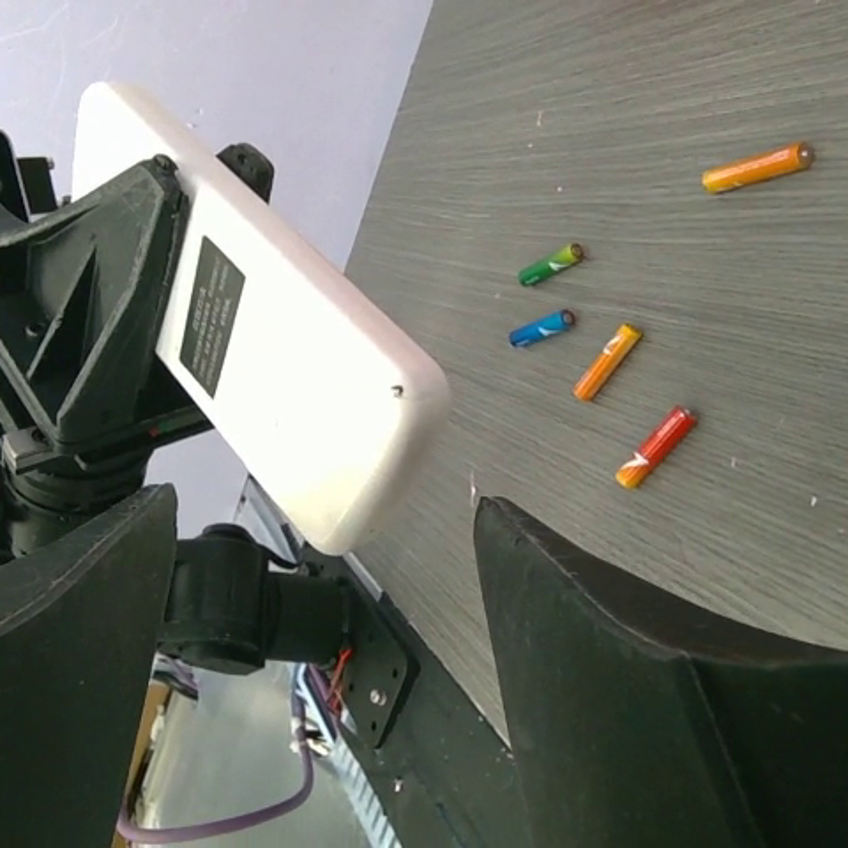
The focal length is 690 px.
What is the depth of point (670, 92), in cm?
34.8
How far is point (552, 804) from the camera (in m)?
0.095
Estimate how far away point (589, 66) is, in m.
0.410
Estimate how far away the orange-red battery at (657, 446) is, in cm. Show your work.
True size ~ 4.3 cm
Opposite edges: (623, 484), (689, 411)
Size in the image = sqrt((689 - 623)**2 + (484 - 411)**2) = 98 px
Distance from the camera = focal length * true size / size in the image = 690 * 4.3 / 98 = 30.3 cm
